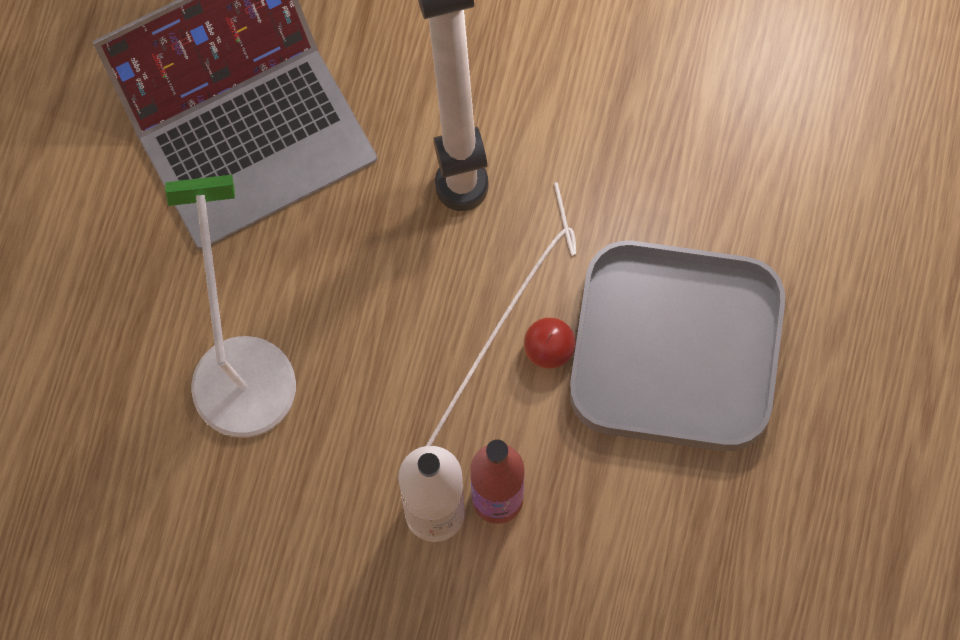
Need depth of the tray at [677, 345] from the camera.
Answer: 359 cm.
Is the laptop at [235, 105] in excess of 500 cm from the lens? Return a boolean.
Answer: False
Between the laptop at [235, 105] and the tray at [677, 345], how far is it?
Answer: 78 cm.
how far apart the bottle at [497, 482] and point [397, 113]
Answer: 69 cm.
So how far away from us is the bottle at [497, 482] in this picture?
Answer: 331 cm.
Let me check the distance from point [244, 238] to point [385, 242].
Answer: 22 cm.
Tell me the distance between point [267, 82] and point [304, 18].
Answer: 12 cm.
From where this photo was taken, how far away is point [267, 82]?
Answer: 371 cm.
